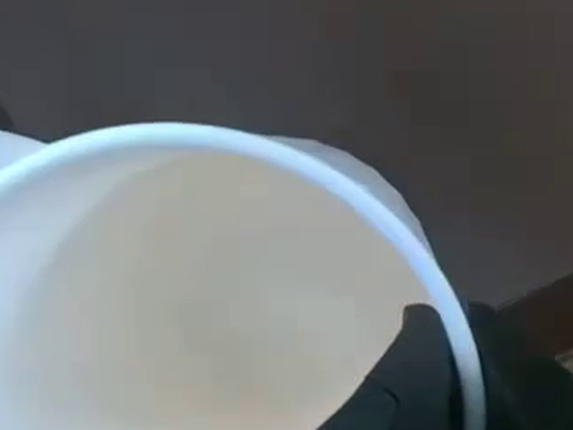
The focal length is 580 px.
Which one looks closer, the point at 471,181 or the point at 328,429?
the point at 328,429

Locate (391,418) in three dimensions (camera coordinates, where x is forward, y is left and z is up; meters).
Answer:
(0.064, -0.012, -0.023)

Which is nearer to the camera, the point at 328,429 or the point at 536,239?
the point at 328,429

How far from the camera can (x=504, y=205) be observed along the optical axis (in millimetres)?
153

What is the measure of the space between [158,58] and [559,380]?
0.129 m

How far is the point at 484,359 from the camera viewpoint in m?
0.079

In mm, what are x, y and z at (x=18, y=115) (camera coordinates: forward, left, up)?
(173, 71, 27)

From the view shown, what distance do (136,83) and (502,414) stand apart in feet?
0.427

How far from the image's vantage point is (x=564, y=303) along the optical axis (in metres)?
0.155

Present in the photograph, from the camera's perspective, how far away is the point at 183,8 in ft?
0.514

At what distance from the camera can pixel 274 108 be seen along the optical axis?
0.158m

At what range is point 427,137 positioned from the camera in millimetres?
153

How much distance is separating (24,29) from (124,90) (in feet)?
0.095

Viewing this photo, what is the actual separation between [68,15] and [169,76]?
0.029 metres

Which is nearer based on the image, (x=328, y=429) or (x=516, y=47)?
(x=328, y=429)

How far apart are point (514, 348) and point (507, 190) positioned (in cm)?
8.0

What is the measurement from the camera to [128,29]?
0.160 m

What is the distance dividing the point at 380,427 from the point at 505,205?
0.350ft

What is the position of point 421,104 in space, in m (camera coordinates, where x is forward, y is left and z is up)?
(0.151, -0.036, 0.029)

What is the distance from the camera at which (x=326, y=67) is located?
6.04 inches

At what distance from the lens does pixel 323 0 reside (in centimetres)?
15.0
